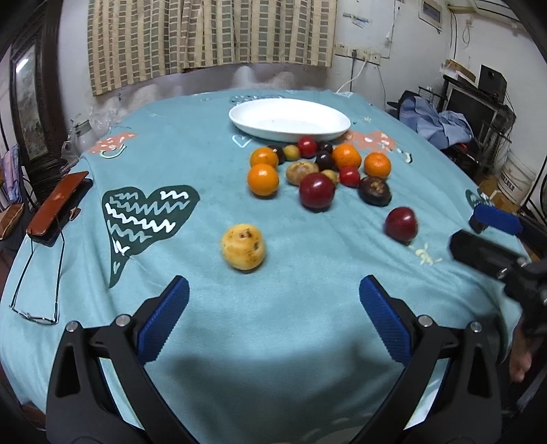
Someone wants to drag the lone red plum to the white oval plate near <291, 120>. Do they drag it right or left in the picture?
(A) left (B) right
(A)
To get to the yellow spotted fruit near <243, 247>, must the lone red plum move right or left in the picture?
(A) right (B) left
(B)
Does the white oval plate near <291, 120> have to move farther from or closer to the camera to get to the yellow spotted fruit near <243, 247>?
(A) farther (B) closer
(B)
